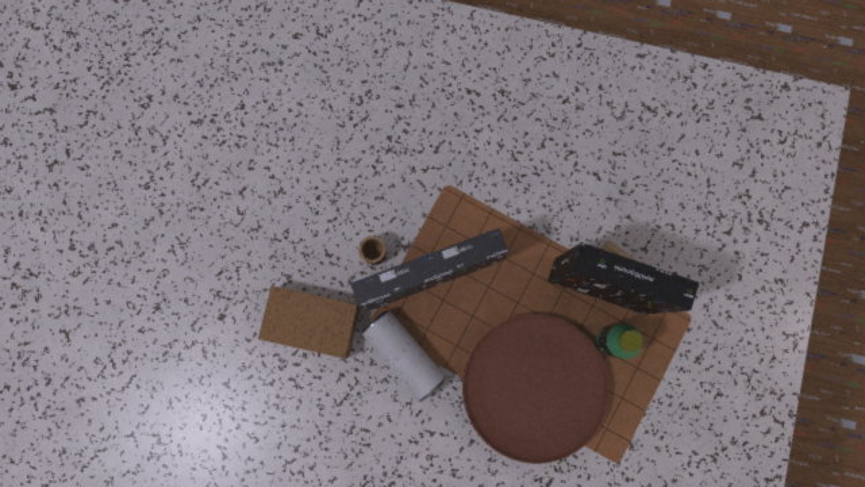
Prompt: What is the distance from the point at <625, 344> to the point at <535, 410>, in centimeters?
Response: 17.8

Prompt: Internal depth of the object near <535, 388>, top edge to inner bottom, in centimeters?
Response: 1.9

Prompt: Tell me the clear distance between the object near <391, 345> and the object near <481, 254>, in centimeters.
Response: 0.9

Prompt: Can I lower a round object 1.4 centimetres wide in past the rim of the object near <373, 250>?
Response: yes

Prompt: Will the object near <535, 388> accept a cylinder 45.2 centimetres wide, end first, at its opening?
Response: no

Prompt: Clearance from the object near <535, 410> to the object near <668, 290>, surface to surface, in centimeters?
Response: 4.9

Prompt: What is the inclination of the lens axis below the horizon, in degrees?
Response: 83

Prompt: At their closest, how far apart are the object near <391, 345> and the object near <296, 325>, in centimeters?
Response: 1.3

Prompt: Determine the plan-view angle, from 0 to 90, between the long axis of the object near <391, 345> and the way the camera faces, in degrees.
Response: 38

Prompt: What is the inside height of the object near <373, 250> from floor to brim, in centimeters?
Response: 4.4

